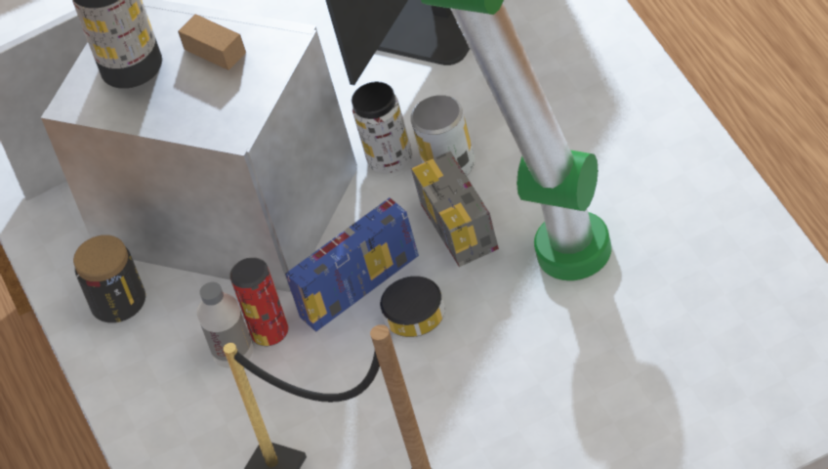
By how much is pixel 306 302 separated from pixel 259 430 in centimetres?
23.9

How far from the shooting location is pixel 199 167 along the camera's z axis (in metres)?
3.95

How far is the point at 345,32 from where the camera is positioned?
4149 millimetres

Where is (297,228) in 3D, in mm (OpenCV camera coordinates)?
(-160, -9, 4077)

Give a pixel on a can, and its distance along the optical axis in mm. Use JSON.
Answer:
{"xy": [442, 130], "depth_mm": 4098}

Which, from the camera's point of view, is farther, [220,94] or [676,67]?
[676,67]

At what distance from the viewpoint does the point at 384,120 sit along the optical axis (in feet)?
13.54

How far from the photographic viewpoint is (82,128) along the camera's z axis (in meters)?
3.99

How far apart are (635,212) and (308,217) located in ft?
1.48

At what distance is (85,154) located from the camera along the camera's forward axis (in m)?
4.04

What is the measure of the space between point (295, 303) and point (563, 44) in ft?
1.96

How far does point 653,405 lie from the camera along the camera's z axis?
3859mm

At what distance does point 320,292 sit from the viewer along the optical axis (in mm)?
4006

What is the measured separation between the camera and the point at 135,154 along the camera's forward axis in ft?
13.08

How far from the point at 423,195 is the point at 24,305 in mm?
1312

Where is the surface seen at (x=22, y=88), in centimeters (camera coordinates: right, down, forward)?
(-55.0, -20.5, 416.5)

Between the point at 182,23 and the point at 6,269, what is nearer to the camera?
the point at 182,23

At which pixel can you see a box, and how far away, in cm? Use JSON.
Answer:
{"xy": [212, 41], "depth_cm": 398.7}

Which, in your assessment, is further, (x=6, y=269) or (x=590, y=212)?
(x=6, y=269)
